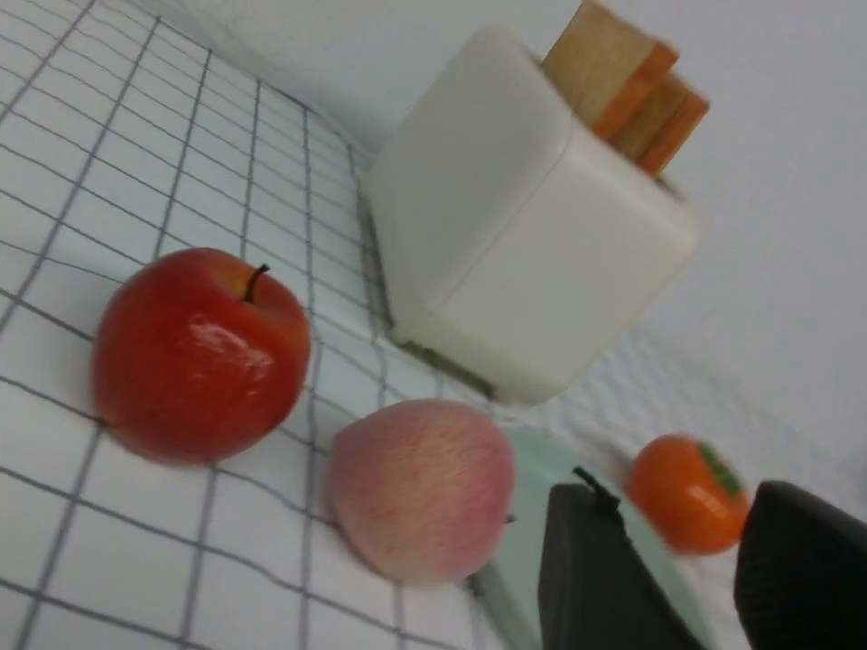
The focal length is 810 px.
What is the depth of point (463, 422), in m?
0.33
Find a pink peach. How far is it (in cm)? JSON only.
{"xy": [419, 487], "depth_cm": 31.1}
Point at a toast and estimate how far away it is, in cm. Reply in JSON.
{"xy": [603, 63], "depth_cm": 48.7}
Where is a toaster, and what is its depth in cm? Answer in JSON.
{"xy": [526, 218], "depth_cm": 44.4}
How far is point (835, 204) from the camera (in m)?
0.84
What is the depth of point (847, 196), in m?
0.84
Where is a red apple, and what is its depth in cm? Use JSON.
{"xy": [200, 356], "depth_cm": 26.9}
